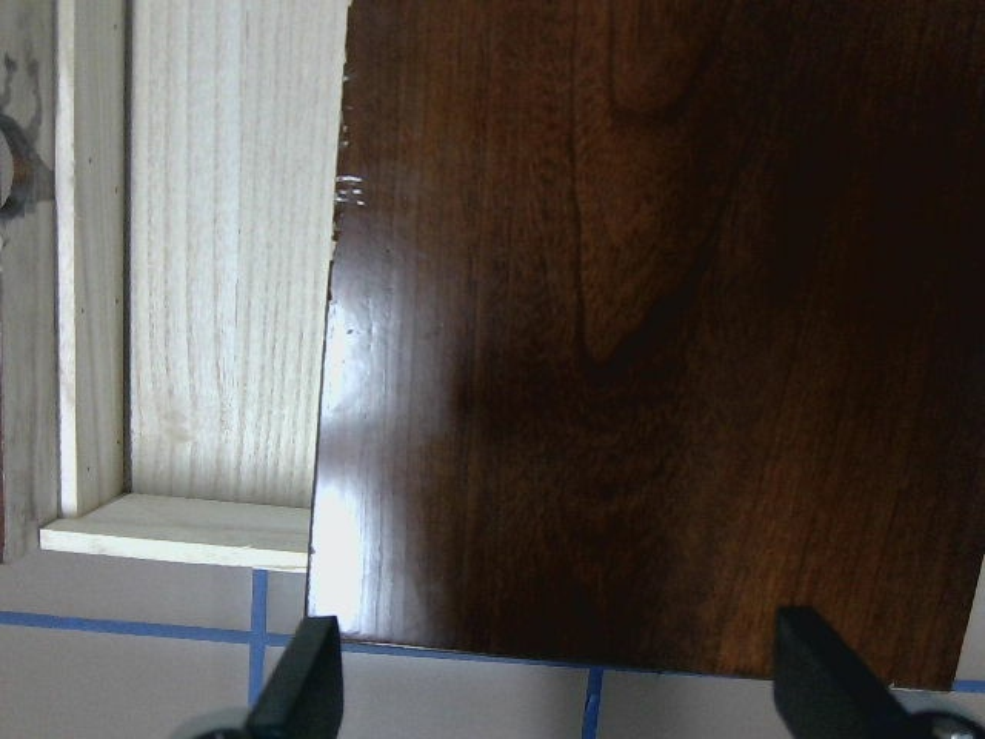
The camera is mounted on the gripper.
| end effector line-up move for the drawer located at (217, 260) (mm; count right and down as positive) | [-148, -90] |
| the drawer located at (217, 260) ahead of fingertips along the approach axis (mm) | 192 |
